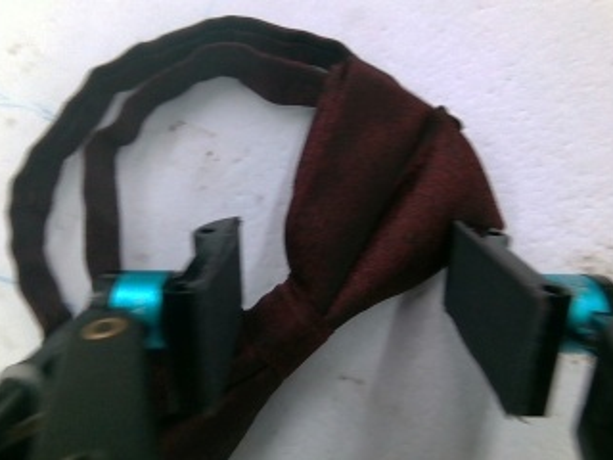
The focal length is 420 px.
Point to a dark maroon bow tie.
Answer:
(378, 209)

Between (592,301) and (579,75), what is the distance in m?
0.080

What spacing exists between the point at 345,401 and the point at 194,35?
10.3 centimetres

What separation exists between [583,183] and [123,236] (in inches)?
5.17

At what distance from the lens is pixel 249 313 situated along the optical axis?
0.092 meters

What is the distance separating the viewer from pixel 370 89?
0.078 m

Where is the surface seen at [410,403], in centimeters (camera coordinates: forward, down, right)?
(10.9, 4.6, 2.7)

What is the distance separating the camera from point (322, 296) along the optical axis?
3.21 inches

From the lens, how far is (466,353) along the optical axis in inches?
4.32

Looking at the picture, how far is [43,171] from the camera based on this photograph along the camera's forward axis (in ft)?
0.377

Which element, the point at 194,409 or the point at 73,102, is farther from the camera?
the point at 73,102

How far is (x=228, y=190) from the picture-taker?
124mm

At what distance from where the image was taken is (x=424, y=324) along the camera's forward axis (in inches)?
4.41

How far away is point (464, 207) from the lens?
0.088m

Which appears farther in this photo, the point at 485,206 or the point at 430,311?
the point at 430,311

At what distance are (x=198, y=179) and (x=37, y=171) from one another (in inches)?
1.70

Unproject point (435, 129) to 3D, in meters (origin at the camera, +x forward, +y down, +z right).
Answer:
(0.086, -0.021, 0.027)
